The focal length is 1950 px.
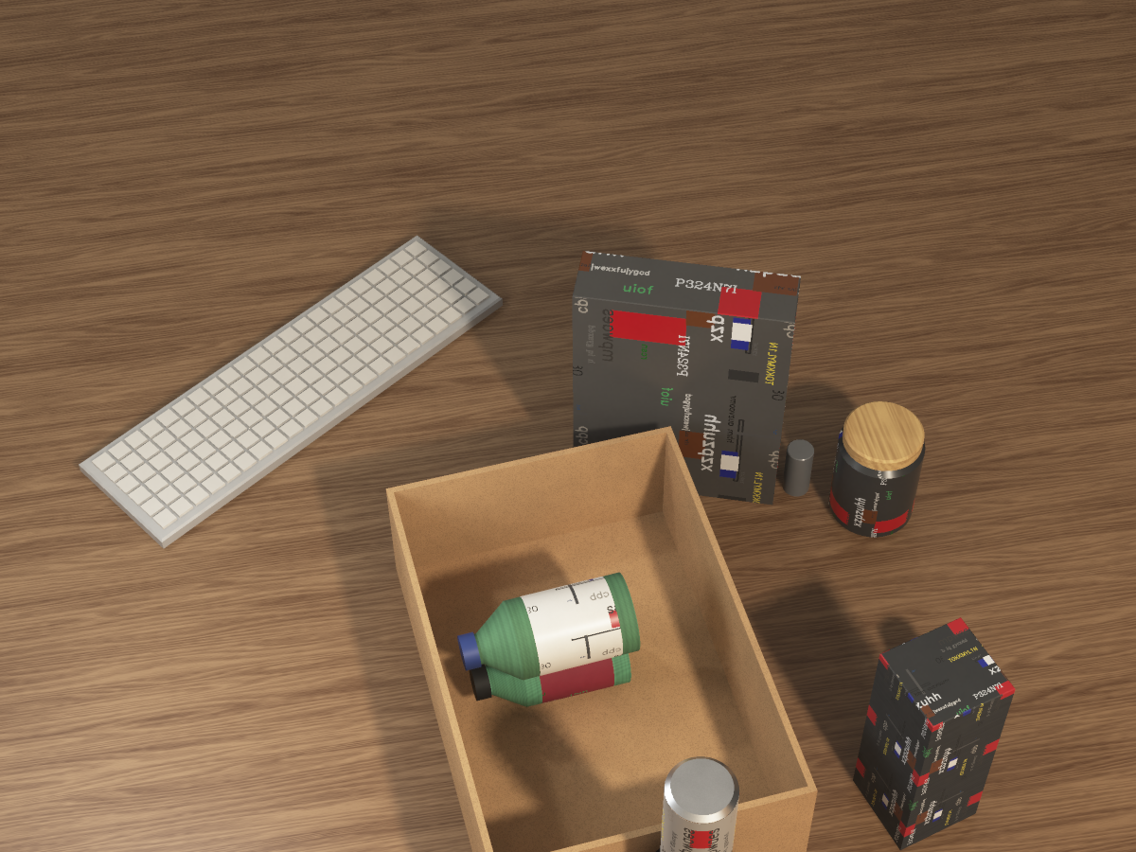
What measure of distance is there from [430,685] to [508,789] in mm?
114

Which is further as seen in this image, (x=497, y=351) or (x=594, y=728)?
(x=497, y=351)

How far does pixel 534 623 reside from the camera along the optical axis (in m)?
1.596

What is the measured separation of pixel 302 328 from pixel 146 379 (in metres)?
0.162

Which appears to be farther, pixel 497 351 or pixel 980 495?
pixel 497 351

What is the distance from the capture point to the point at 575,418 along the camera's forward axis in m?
1.784

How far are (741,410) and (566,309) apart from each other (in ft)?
1.055

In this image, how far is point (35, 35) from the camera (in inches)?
89.74

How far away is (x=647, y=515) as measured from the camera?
5.981ft

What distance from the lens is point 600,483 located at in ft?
5.795

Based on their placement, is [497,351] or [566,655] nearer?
[566,655]

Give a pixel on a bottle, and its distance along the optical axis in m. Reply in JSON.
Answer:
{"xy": [556, 630], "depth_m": 1.596}

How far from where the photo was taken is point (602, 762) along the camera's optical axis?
5.434 feet

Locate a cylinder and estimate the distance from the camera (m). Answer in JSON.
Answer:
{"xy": [798, 468], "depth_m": 1.805}

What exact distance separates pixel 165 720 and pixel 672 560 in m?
0.475

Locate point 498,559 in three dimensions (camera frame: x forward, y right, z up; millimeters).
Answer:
(1792, -64, -123)

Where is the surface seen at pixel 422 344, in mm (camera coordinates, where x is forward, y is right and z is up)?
(1946, -145, 82)

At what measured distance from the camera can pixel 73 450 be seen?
6.173 ft

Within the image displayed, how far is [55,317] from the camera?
1993 mm
